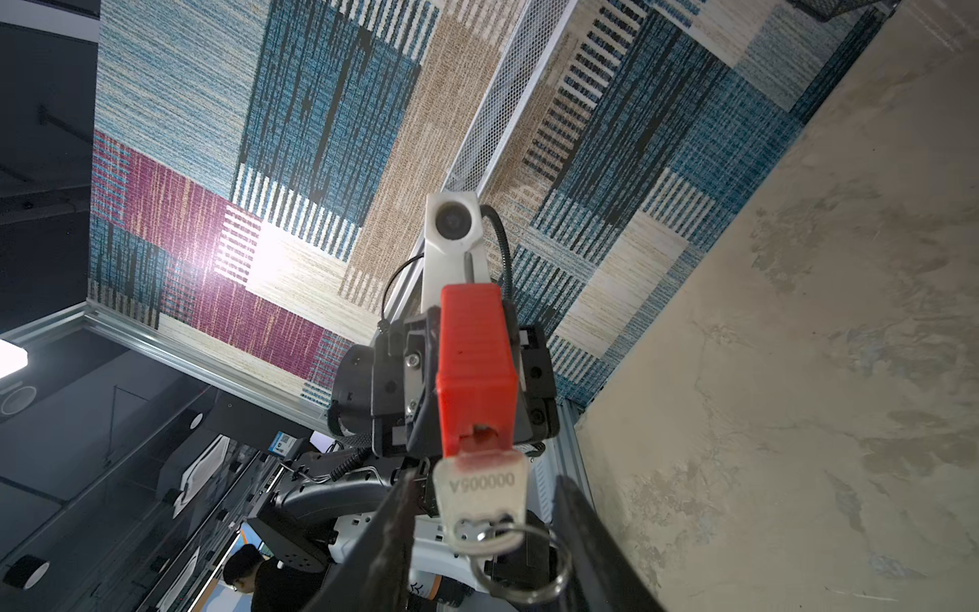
> How much up or down, in end-effector terms, separates the jaws' aim from the key seen at 481,481 in millimetres? A rough figure will do. Leave out the unit. Use signs: + is up.
+11
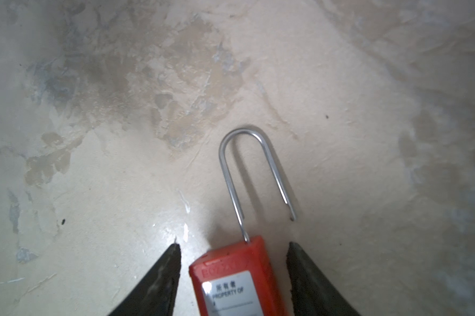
> How much up or down, in end-effector terms, separates the jaws' aim from the white label seen at 230,292 in millimetres? A rough figure will do. Leave out the unit. Use signs: + is up.
-10
